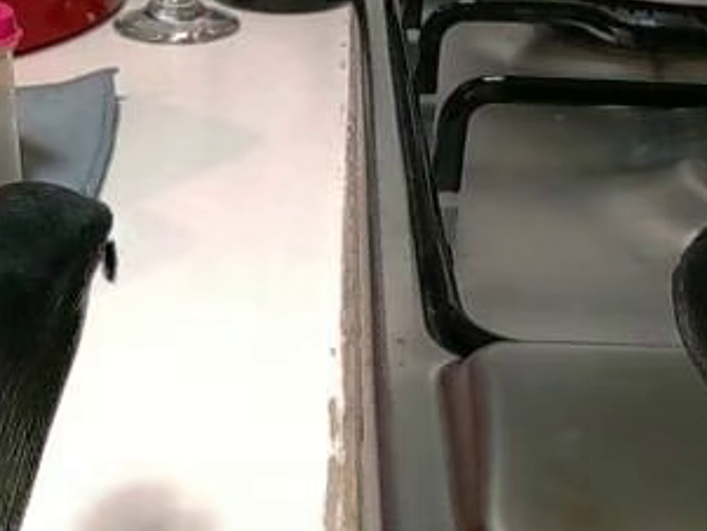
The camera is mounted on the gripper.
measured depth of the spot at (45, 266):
3.3 inches.
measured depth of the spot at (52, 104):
14.6 inches.
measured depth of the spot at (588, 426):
7.7 inches.
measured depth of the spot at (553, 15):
15.6 inches.
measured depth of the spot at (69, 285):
3.5 inches.
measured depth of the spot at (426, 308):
9.4 inches.
